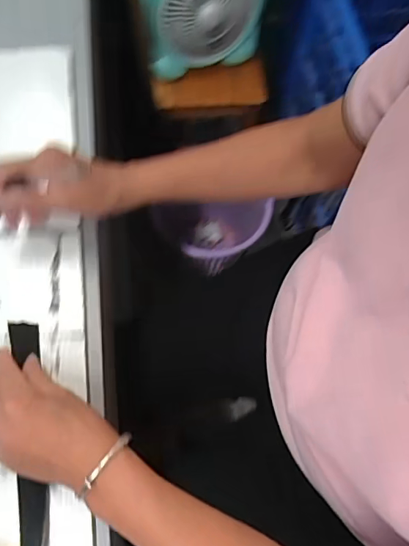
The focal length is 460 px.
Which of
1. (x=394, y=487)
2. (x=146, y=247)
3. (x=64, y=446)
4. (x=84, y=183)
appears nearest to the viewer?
(x=394, y=487)

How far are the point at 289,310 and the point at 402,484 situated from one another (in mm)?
191

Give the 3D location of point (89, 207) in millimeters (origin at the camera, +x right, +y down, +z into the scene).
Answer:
(-111, -63, 442)

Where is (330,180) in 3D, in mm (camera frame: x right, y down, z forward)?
(127, -92, 476)

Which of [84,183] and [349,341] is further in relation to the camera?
[84,183]

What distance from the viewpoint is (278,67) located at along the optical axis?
1.03m

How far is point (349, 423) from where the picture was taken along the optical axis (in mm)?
324

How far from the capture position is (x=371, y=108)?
1.160 ft

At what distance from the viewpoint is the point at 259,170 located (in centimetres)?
47.5

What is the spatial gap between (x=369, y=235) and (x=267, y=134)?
0.18 meters

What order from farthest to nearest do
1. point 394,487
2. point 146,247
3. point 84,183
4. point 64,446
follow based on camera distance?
point 146,247 > point 84,183 > point 64,446 > point 394,487

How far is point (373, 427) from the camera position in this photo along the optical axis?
304 millimetres

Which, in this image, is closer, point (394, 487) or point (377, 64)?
point (394, 487)

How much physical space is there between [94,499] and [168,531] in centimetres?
5.9

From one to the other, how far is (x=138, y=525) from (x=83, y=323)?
0.638 feet

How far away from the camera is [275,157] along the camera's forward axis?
0.47m

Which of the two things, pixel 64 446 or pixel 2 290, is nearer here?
pixel 64 446

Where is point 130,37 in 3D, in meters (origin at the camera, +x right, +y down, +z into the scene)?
(-0.177, -0.556, 1.104)

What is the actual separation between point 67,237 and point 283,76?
30.04 inches

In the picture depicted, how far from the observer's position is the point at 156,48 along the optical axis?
878 millimetres

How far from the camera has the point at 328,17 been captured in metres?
0.90

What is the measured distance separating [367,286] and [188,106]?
724mm

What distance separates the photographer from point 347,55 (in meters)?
0.86
